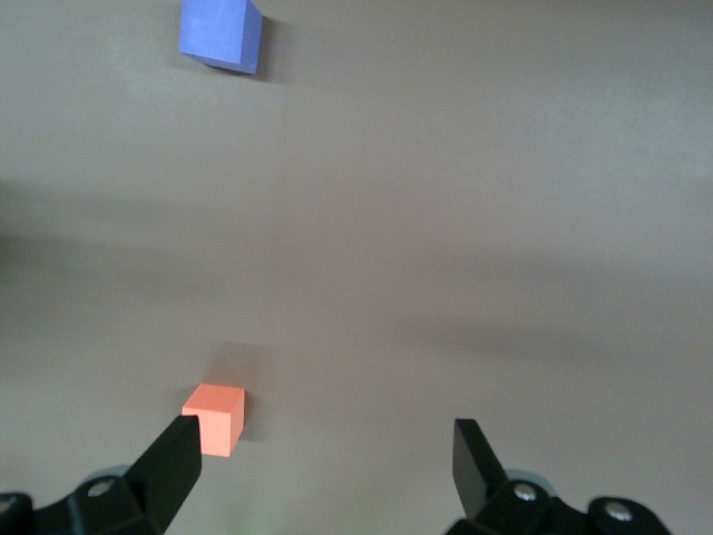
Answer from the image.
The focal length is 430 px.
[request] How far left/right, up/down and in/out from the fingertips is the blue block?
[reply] 11.8 cm left, 25.7 cm up, 27.7 cm forward
